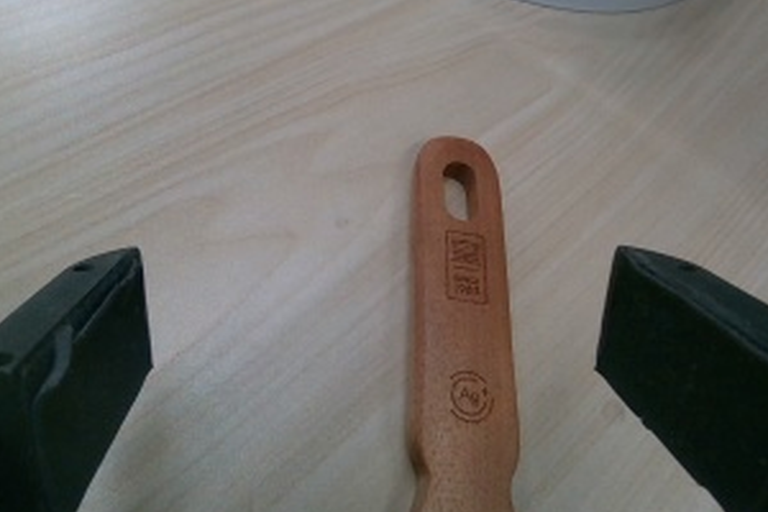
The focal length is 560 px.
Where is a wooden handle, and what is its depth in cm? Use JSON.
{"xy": [462, 372], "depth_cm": 13.1}
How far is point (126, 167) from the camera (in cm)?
15.2
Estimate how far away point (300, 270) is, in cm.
14.6
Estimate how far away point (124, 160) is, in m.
0.15
